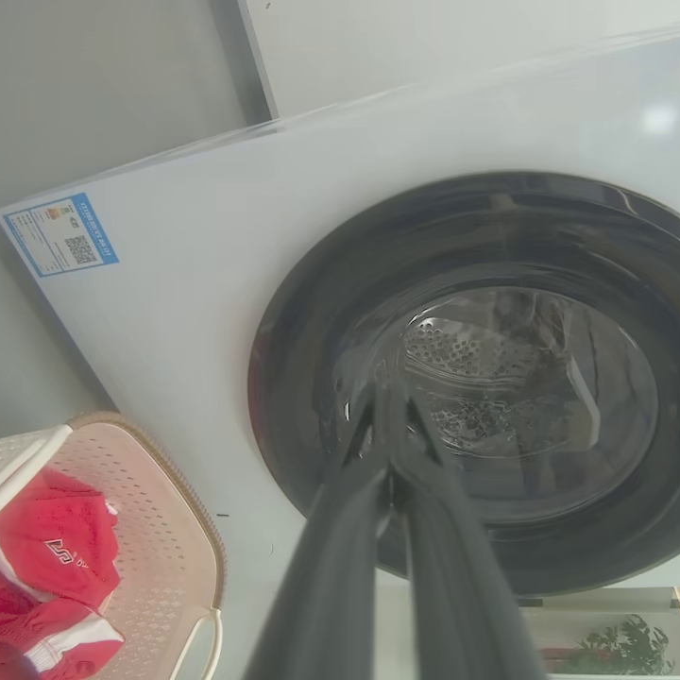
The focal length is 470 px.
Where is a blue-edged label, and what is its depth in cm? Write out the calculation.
Position in the image: (55, 229)
Endpoints: (50, 202), (70, 270)
Span in pixels = √((70 − 50)² + (270 − 202)²) = 71 px
True span ≈ 6.8 cm
Depth = focal length × true span ÷ span in pixels = 470 × 6.8 ÷ 71 = 45.0 cm
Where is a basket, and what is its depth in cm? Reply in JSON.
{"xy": [173, 555], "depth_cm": 55.7}
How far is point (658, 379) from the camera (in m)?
0.411
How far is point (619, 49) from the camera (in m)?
0.308
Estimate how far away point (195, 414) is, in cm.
55.6
